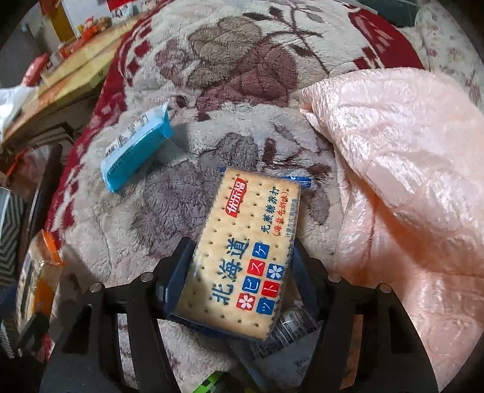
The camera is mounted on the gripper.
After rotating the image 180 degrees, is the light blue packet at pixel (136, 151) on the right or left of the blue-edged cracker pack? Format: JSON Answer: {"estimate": "right"}
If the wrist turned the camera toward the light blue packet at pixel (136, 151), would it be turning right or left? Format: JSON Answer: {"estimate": "left"}
